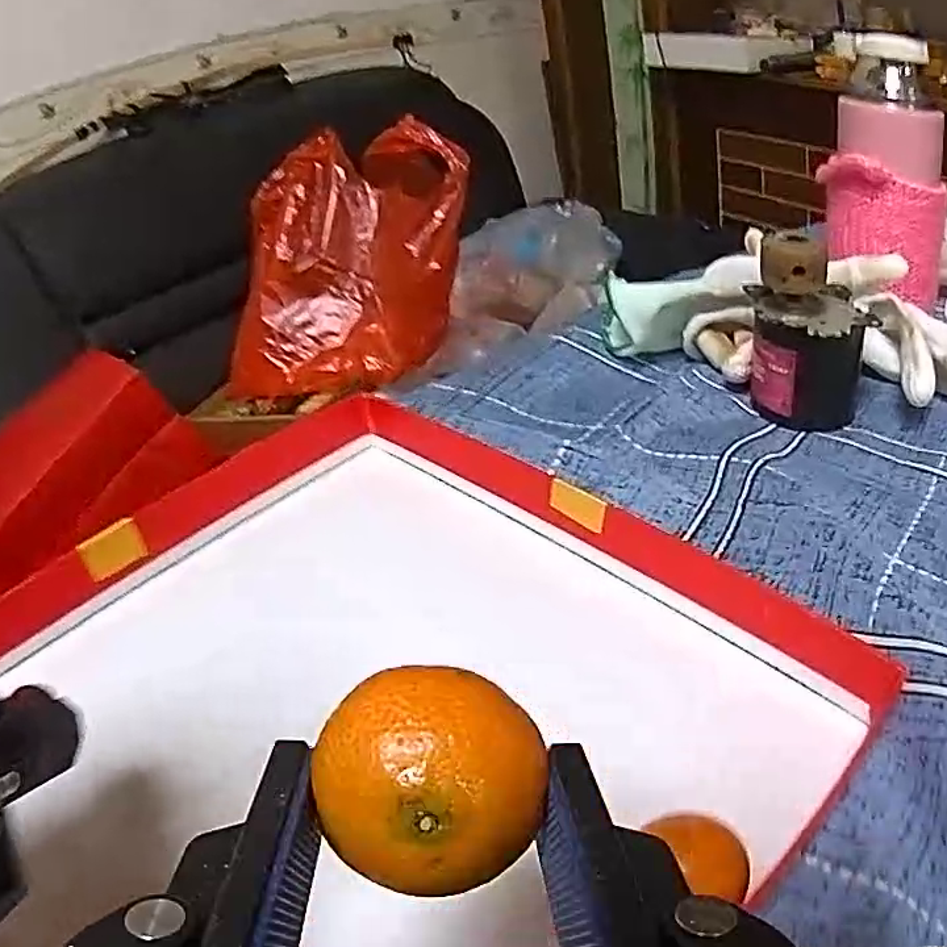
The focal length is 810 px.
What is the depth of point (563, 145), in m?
1.581
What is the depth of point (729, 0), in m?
1.195
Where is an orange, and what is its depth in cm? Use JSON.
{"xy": [428, 780], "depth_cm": 10.2}
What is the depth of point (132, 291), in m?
1.069
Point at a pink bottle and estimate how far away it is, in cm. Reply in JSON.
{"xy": [889, 203], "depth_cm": 37.9}
